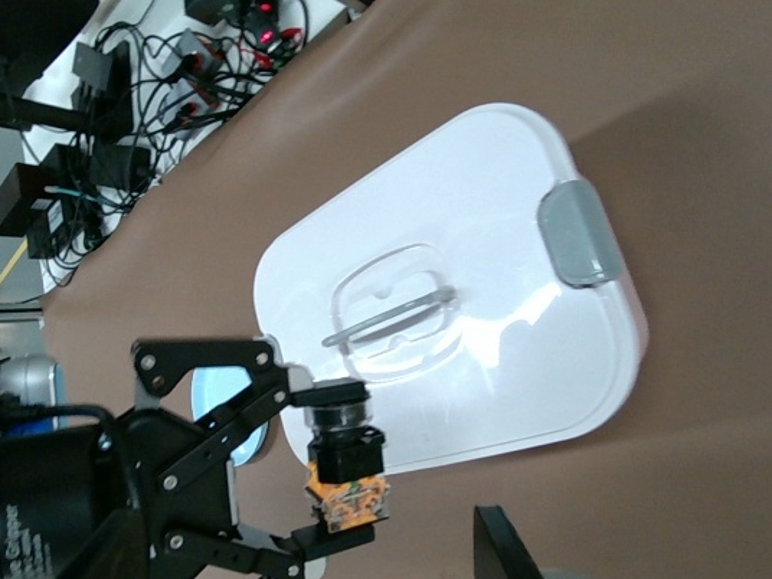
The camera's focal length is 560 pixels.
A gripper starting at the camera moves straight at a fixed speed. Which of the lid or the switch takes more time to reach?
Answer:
the lid
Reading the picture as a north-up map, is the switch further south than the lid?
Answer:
yes
